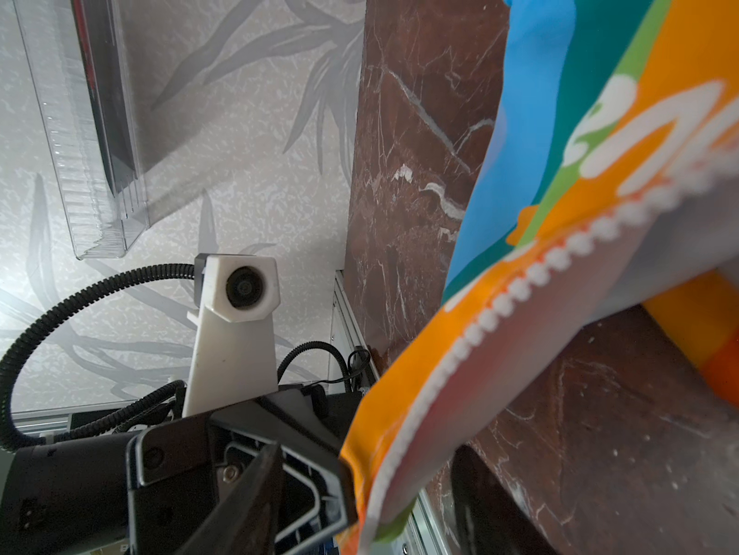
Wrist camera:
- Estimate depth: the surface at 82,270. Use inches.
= 21.0
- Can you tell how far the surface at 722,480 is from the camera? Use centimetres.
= 9.7
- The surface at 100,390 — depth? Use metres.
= 0.635
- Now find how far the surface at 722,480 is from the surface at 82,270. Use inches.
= 29.5
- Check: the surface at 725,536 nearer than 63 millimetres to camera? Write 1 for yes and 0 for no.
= 0
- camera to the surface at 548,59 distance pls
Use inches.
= 5.1
